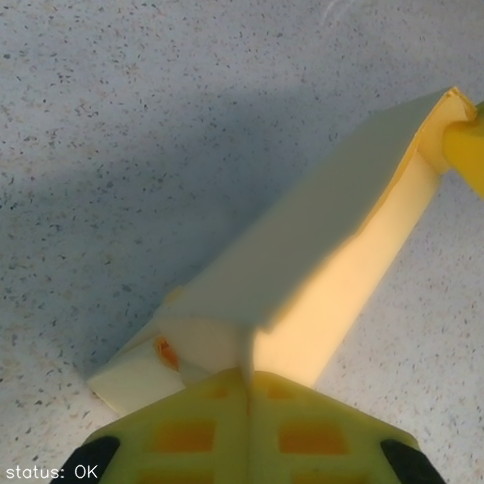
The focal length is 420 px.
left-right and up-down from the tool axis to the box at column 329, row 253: 0.7 in to the right, then 1.0 in up
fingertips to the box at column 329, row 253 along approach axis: 0.8 in
